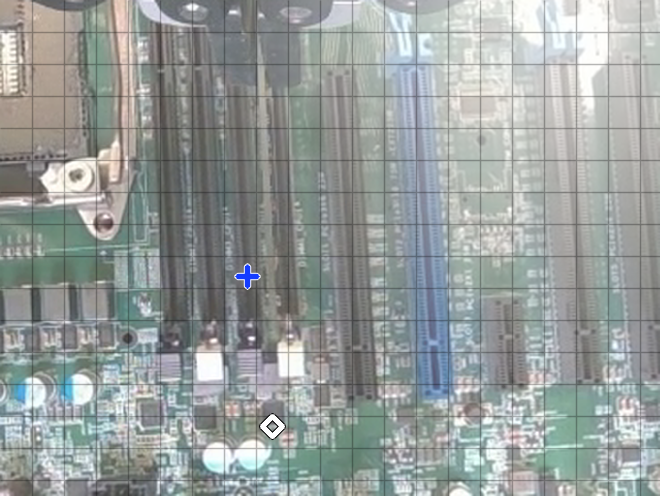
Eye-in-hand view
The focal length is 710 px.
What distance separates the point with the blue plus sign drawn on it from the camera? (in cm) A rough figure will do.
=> ~19 cm.
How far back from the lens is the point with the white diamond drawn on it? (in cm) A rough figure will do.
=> ~20 cm.
